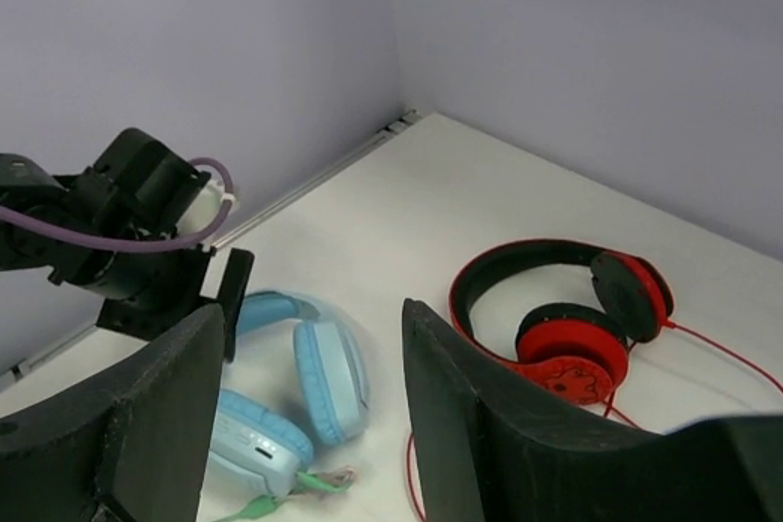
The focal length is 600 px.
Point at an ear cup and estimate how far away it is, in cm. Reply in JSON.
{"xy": [324, 348], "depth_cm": 49.6}
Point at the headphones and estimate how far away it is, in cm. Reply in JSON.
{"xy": [572, 347], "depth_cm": 46.7}
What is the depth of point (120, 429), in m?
0.076
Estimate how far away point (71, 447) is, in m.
0.065
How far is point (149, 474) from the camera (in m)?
0.087
